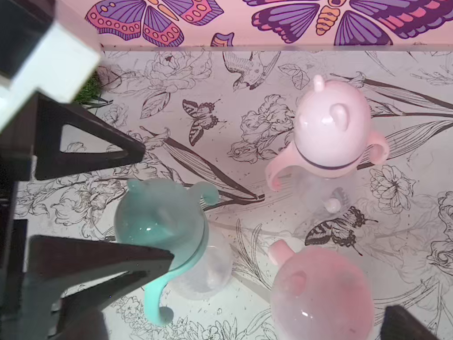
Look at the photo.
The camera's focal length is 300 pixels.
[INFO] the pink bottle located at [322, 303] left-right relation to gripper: right
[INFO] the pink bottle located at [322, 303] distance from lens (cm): 16.8
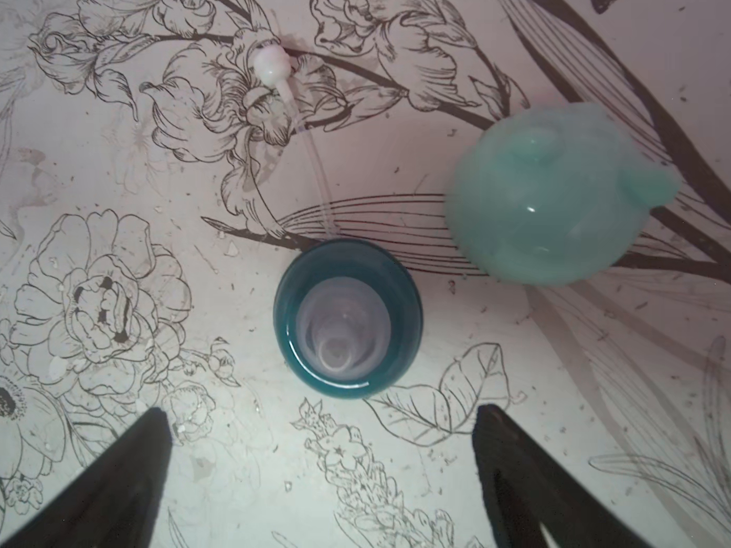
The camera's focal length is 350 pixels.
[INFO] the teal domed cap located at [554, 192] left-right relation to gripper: right
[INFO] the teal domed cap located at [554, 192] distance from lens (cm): 11.5
